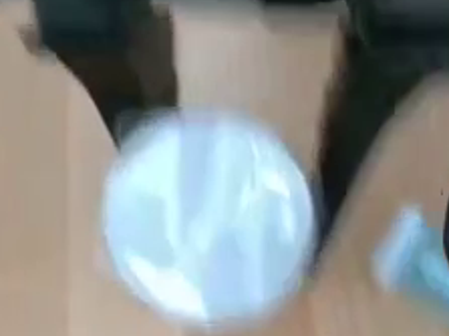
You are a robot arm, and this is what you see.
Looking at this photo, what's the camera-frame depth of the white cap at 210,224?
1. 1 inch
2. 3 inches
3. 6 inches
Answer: 3. 6 inches
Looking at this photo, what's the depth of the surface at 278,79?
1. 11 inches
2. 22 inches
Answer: 1. 11 inches
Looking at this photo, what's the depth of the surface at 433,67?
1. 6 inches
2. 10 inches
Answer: 1. 6 inches
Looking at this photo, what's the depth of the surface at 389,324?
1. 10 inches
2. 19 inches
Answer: 1. 10 inches
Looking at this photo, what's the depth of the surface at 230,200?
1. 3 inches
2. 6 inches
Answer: 2. 6 inches
